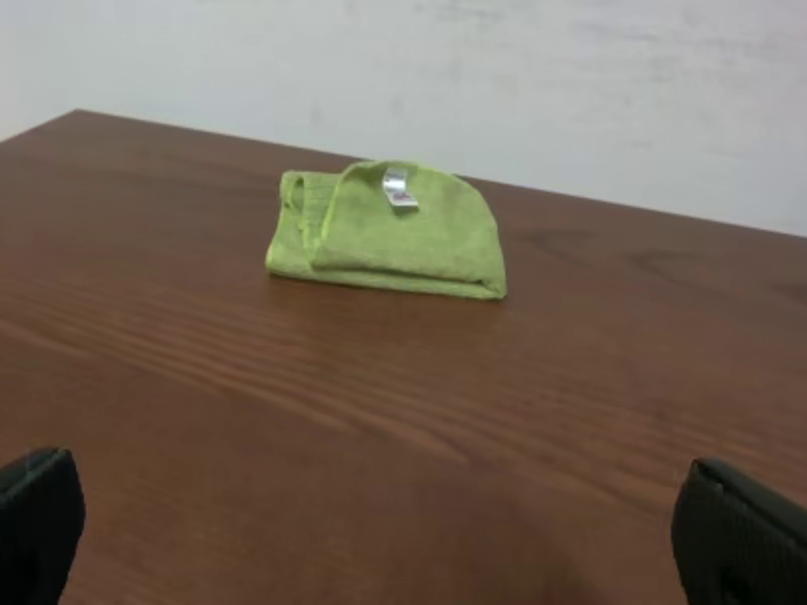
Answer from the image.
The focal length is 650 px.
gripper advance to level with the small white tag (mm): 391
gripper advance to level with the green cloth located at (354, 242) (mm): 341
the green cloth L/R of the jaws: left
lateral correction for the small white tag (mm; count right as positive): +17
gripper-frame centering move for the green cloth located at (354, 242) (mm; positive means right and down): (-15, +120)
